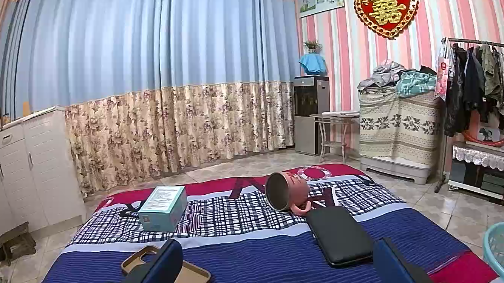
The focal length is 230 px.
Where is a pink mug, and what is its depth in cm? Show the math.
Location: (288, 191)
Edges: (265, 186), (307, 197)
Size in pixels = sqrt((307 - 265)**2 + (197 - 186)**2) = 43 px
Actual size ~ 9.2 cm
Depth = focal length * actual size / size in pixels = 230 * 9.2 / 43 = 49.2 cm
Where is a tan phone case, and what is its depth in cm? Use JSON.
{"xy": [193, 278], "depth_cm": 29.0}
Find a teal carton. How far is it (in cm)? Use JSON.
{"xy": [162, 210], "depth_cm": 39.3}
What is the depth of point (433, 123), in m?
1.645
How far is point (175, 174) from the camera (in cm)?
240.8
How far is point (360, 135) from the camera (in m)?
2.214
